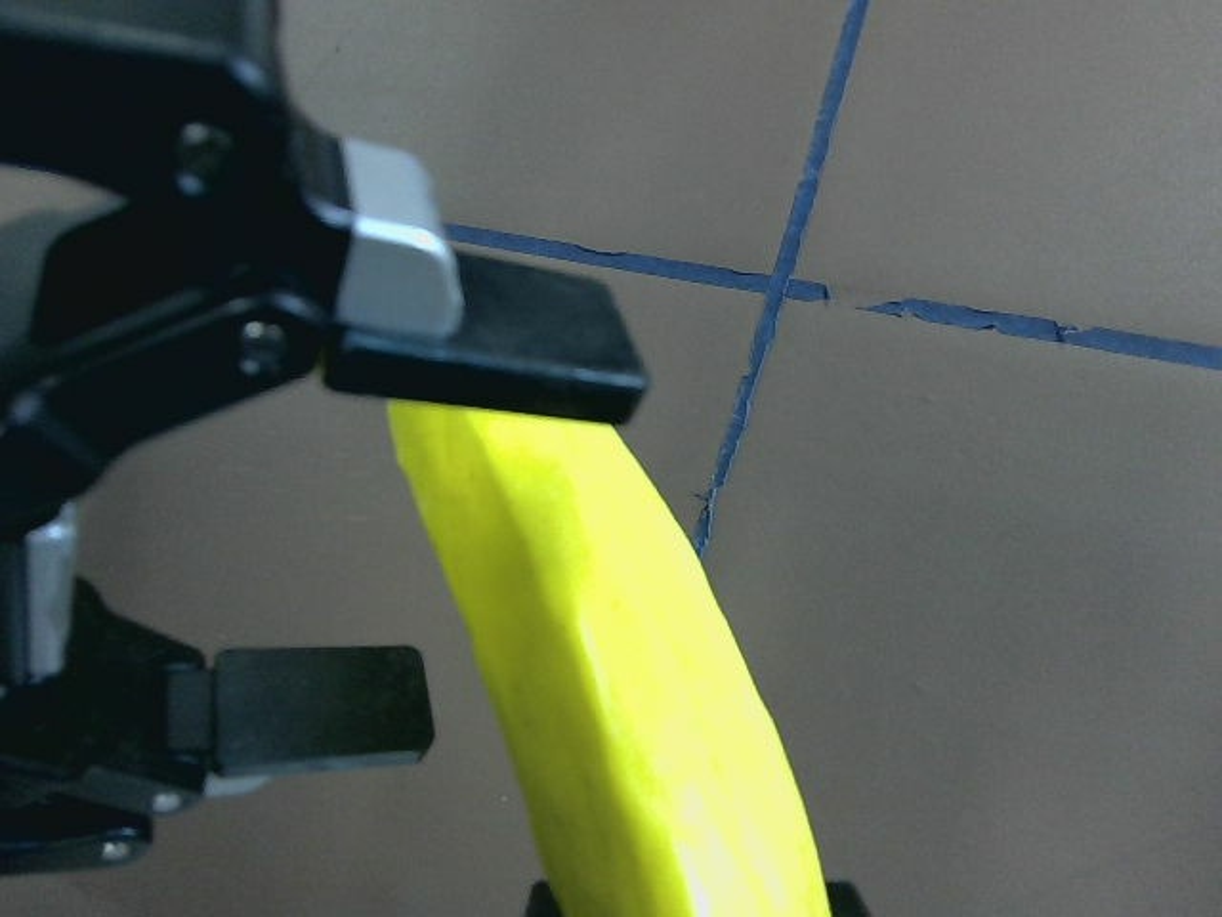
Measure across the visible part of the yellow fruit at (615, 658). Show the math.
Physical size ≈ 3.7 cm
Edges: (494, 702), (724, 619)
Size in the image = sqrt((724 - 494)^2 + (702 - 619)^2) = 245 px
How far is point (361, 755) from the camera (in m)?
0.180
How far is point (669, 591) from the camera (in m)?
0.134
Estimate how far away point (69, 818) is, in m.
0.167
